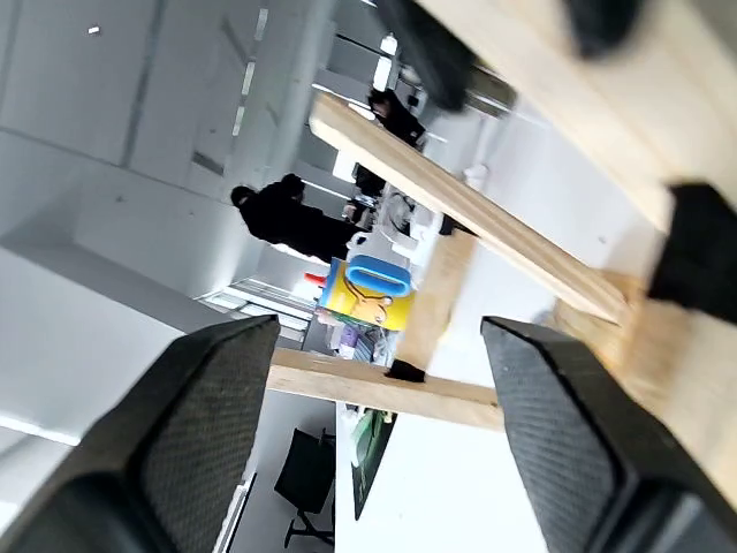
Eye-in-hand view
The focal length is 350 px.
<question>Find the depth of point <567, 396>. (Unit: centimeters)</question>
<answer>around 6.0 centimeters</answer>
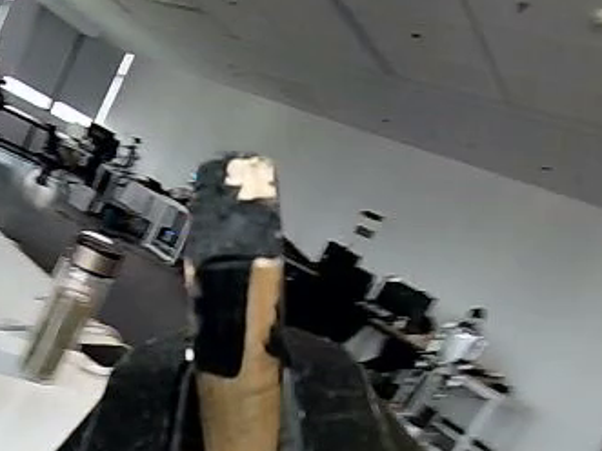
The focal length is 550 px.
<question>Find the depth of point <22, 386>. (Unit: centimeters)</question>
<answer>around 59.0 centimeters</answer>
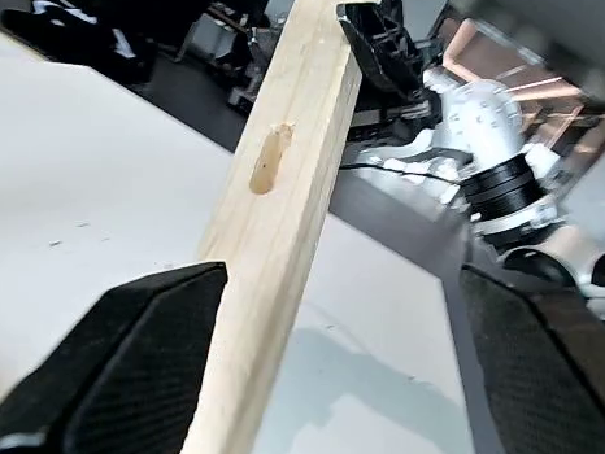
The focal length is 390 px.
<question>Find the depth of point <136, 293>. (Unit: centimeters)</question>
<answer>around 7.1 centimeters</answer>
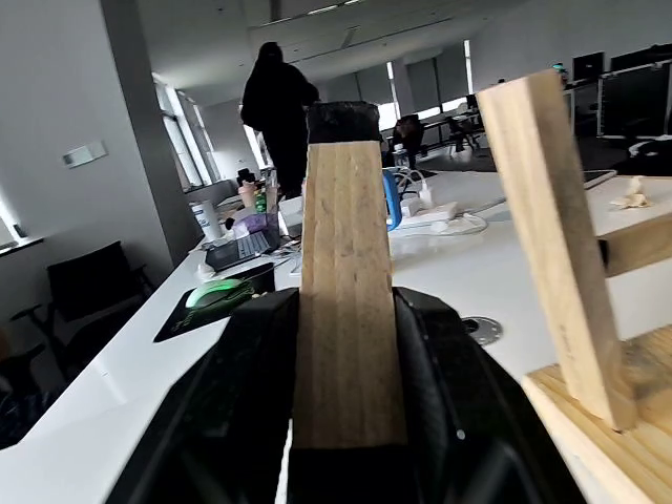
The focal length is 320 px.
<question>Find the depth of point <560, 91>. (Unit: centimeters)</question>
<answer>around 14.0 centimeters</answer>
